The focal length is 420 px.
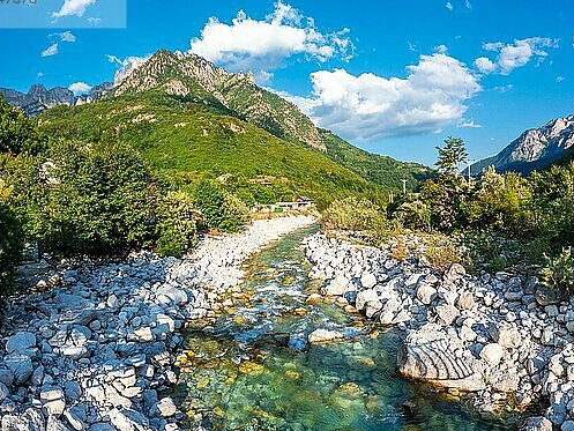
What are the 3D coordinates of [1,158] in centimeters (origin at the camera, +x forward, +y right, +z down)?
(2149, -1419, -283)

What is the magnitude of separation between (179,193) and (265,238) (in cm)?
927

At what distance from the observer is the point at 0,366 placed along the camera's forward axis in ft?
23.5

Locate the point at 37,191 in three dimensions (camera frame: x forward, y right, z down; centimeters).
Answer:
(1585, -915, -90)

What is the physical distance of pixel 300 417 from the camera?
776cm

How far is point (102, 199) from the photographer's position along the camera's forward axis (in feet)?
51.1

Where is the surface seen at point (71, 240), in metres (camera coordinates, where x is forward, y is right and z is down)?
(14.65, -7.32, 0.85)

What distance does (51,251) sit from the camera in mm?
14763

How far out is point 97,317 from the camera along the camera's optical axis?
34.7 feet

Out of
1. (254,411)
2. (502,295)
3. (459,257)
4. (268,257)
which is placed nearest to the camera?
(254,411)

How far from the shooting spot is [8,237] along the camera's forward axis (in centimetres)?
870

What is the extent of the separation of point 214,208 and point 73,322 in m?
20.2

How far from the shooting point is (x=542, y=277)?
10386 mm

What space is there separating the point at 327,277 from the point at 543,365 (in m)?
9.49

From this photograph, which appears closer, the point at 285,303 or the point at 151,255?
the point at 285,303

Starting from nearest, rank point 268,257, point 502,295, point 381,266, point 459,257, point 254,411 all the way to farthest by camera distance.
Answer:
point 254,411
point 502,295
point 459,257
point 381,266
point 268,257

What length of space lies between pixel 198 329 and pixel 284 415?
15.4ft

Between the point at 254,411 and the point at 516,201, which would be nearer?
the point at 254,411

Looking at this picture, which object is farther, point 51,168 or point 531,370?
point 51,168

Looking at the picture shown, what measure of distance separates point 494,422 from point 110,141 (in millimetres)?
16105

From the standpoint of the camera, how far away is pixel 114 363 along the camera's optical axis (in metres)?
8.68

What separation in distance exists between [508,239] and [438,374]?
9.19 m

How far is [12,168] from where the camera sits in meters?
17.4
